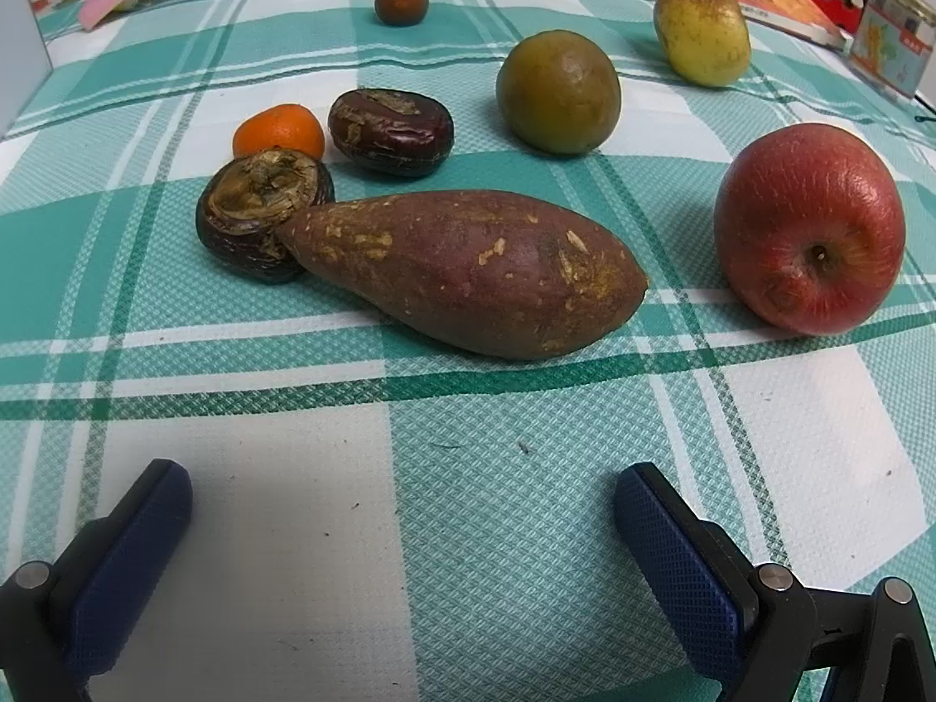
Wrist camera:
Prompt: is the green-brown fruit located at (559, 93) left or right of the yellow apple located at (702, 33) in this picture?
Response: left

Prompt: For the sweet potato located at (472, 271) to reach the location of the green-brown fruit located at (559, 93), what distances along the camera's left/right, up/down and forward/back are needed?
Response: right 4.1 cm; up 6.9 cm; forward 5.3 cm

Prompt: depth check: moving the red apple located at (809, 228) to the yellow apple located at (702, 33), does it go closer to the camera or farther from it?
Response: farther

